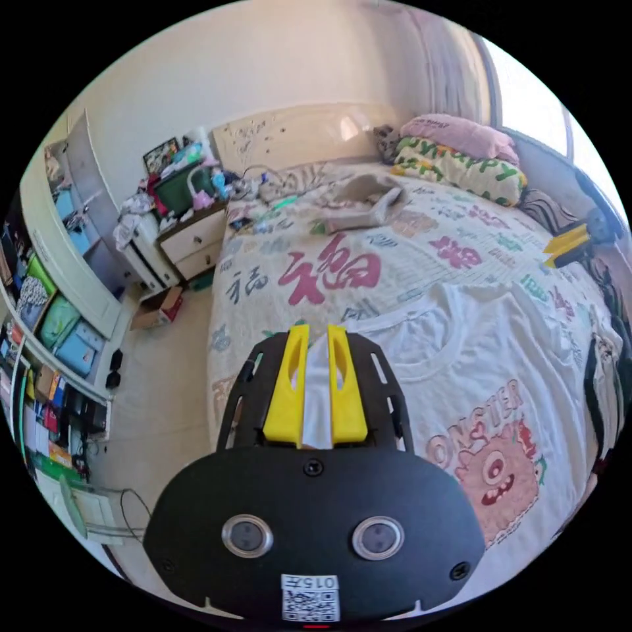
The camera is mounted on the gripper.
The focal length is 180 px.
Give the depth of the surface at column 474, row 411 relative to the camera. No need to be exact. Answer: about 19 cm
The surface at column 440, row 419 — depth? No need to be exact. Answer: about 19 cm
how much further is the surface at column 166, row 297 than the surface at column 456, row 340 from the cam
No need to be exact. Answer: about 88 cm
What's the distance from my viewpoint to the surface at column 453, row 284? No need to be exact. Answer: about 34 cm
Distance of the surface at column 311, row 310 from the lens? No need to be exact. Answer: about 37 cm
